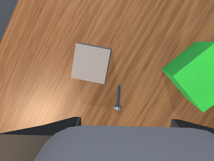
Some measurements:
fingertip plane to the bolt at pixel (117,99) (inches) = 5.4
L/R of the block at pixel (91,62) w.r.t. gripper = left
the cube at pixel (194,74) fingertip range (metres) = 0.122
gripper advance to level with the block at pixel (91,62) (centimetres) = 10.1
